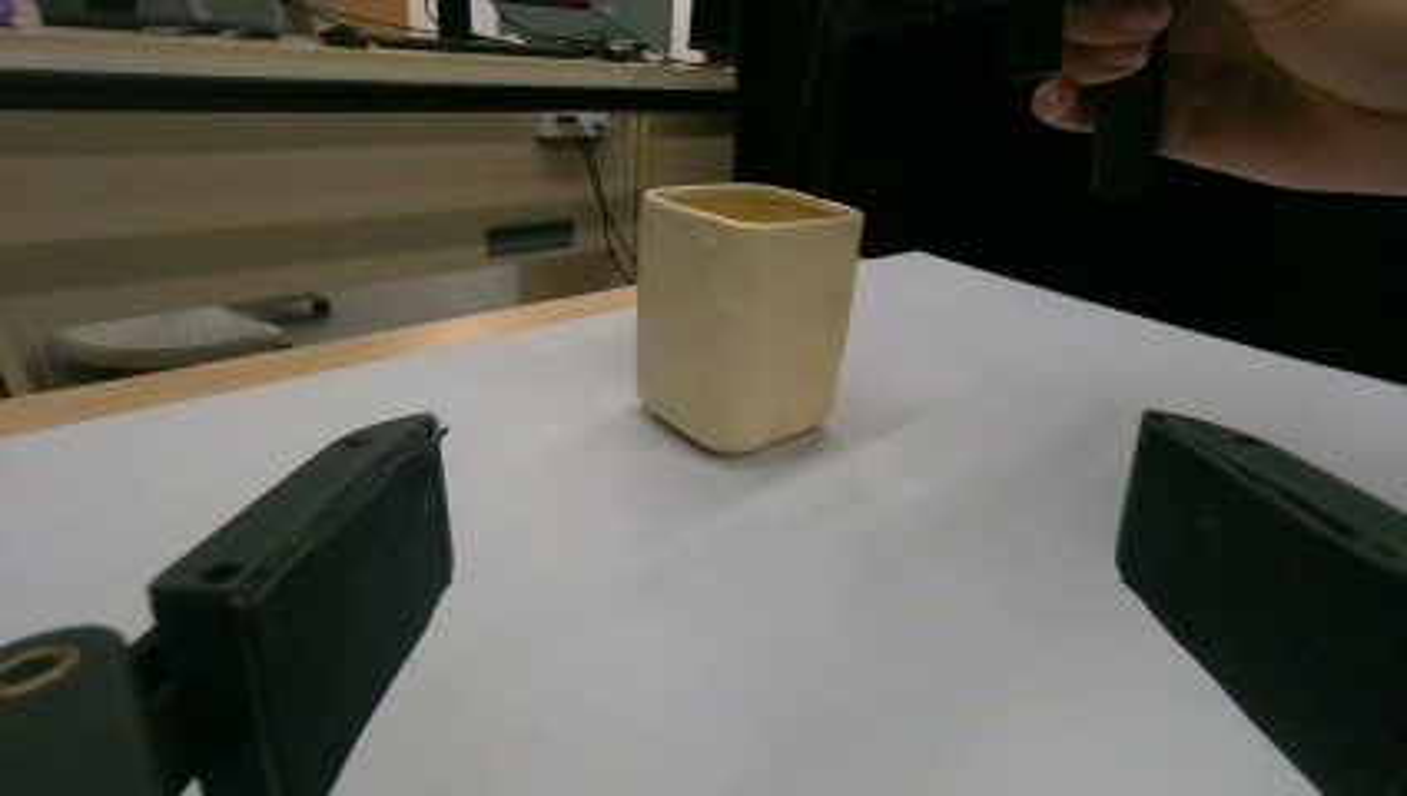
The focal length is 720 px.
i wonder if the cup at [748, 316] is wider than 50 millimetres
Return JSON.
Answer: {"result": true}
